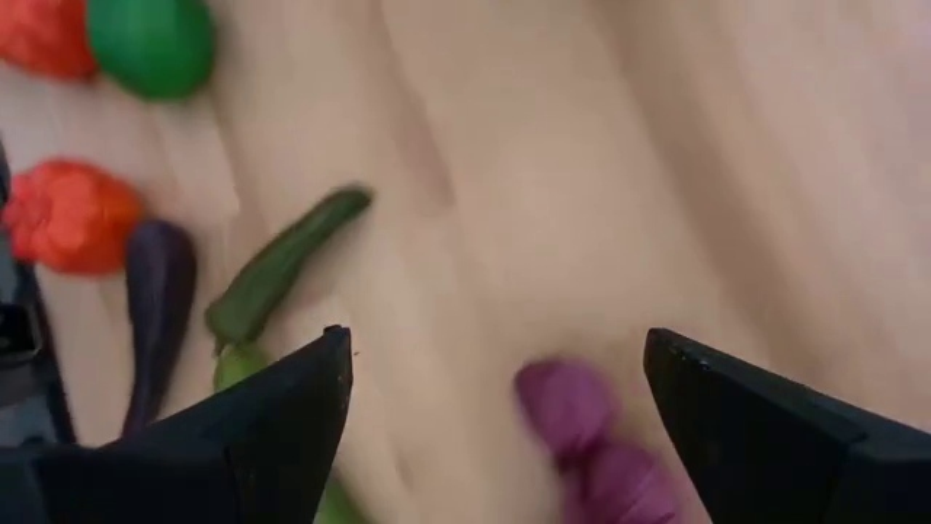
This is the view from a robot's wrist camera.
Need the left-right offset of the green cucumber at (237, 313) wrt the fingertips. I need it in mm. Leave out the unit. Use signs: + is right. -145
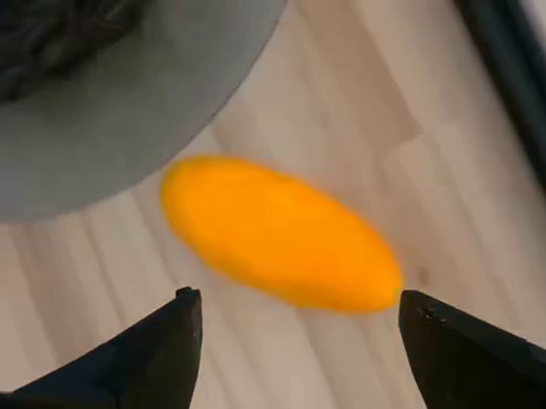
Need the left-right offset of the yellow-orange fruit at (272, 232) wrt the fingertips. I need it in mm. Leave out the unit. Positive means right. -9
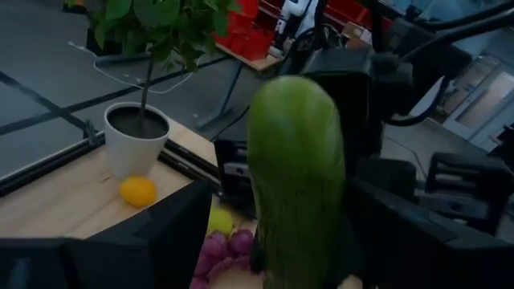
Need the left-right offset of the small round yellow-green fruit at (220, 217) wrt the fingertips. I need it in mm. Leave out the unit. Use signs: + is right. -89
